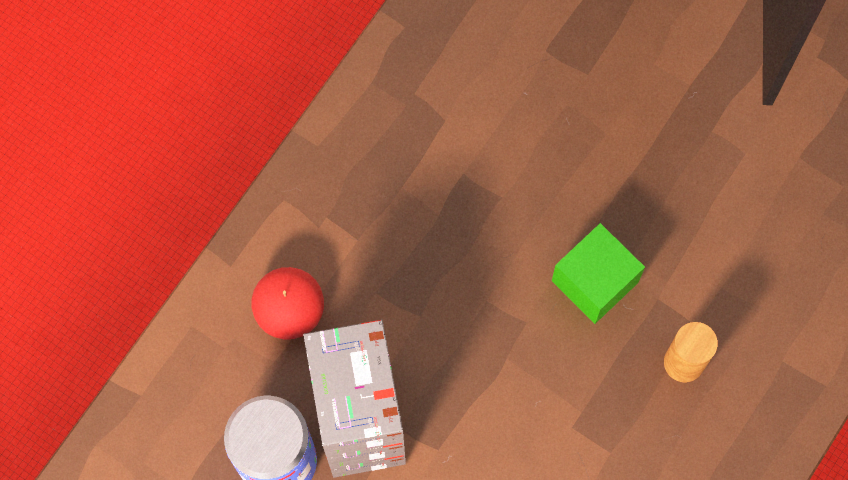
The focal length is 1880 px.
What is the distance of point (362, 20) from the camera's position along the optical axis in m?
2.707

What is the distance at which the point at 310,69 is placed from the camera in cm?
268.7

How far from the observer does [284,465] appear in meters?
1.462

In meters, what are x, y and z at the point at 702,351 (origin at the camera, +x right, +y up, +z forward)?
(0.227, -0.091, 1.532)

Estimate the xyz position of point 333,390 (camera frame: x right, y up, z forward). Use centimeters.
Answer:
(-6.9, -11.5, 143.7)

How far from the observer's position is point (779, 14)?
1463 mm

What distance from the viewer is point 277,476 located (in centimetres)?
146.3

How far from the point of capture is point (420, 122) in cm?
166.8

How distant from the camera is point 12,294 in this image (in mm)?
2598

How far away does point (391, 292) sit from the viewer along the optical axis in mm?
1625

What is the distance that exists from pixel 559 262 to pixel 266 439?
294 mm

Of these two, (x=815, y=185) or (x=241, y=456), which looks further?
(x=815, y=185)

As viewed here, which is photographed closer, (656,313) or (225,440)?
(225,440)

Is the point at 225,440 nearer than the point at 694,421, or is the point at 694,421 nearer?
the point at 225,440

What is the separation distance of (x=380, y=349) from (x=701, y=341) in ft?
0.900

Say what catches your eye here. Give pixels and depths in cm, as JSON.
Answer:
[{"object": "cube", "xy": [597, 273], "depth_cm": 157.4}, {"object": "box", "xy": [355, 398], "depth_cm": 143.6}]

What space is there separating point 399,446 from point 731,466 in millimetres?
293

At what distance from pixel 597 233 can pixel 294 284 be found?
258 millimetres
